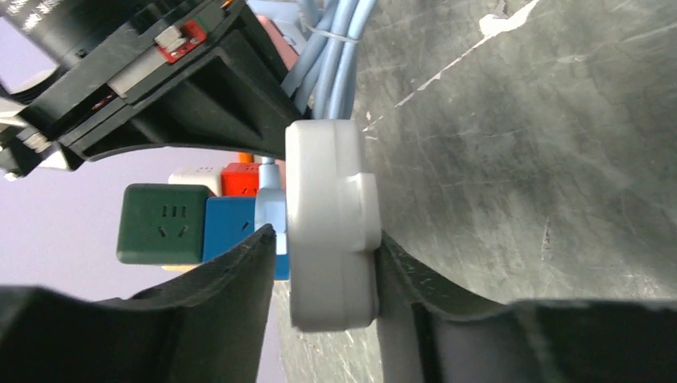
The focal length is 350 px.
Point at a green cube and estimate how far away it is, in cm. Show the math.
Position in the image: (160, 235)
Opposite edges: (121, 223), (204, 226)
Size in pixels = √((204 - 121)² + (226 - 223)²) = 83 px
Physical size ≈ 5.7 cm
Depth = focal length · physical size / size in pixels = 350 · 5.7 / 83 = 24.0 cm
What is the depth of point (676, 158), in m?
0.12
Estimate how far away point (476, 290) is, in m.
0.20
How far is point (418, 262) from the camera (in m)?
0.10
